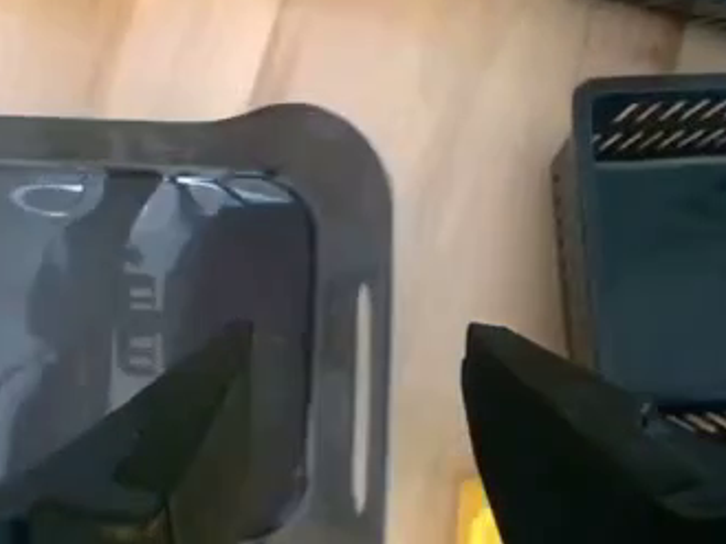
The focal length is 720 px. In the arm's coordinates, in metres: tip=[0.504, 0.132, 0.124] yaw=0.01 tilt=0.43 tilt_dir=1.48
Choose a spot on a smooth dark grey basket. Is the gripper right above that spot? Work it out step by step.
Smooth dark grey basket: at (20, 307)
Spot straight below the gripper: (316, 304)
Gap right in the image: about -0.097 m
Gap up in the image: about 0.000 m
Image right, in the arm's axes = (cos(yaw), sin(yaw)) = (cos(0.01), sin(0.01)) = (1.000, 0.010)
Image up, in the arm's axes = (-sin(yaw), cos(yaw)) = (-0.010, 1.000)
Move = gap right * image right + gap up * image up = -0.097 * (1.000, 0.010) + 0.000 * (-0.010, 1.000) = (-0.097, -0.001) m
New position = tip + move = (0.504, 0.132) + (-0.097, -0.001) = (0.407, 0.131) m
Distance to move = sqrt((-0.097)^2 + (-0.001)^2) = 0.097 m
Lined up (within 0.02 m)? 0.097 >= 0.02, so no
